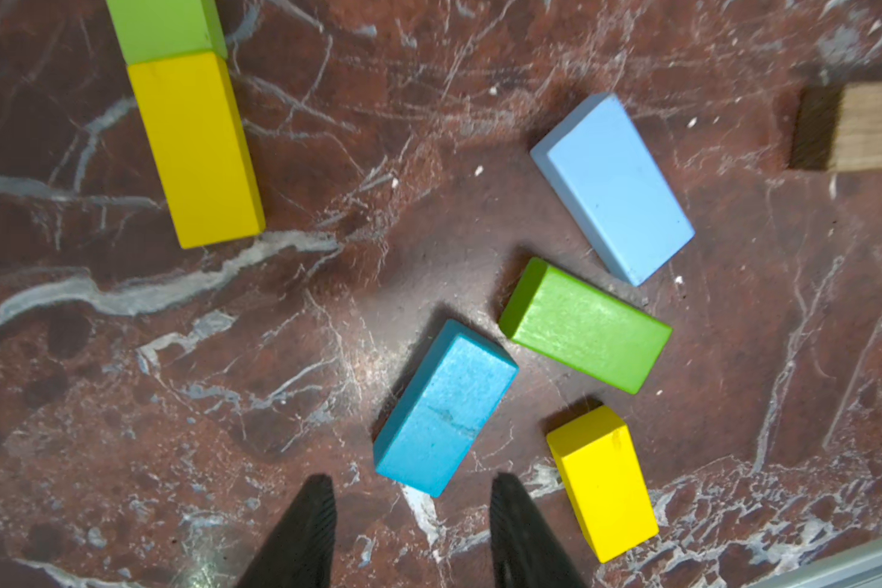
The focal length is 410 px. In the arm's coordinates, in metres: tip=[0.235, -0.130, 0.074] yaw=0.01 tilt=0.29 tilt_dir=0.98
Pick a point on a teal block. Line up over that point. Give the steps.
Teal block: at (444, 407)
Where the gripper would land: (385, 364)
Error right in the image ≈ 0.021 m
Error up in the image ≈ -0.011 m
Image right, in the arm's axes = (cos(yaw), sin(yaw)) = (cos(0.01), sin(0.01)) = (1.000, 0.010)
Image up, in the arm's axes = (-sin(yaw), cos(yaw)) = (-0.010, 1.000)
Move = error right × image right + error up × image up = 0.021 × (1.000, 0.010) + (-0.011) × (-0.010, 1.000) = (0.021, -0.011) m
Target = tip + move = (0.235, -0.130) + (0.021, -0.011) = (0.256, -0.141) m
Distance to move = √(0.021² + (-0.011)²) = 0.024 m
Lined up before moving (within 0.02 m)? 0.024 ≥ 0.02, so no
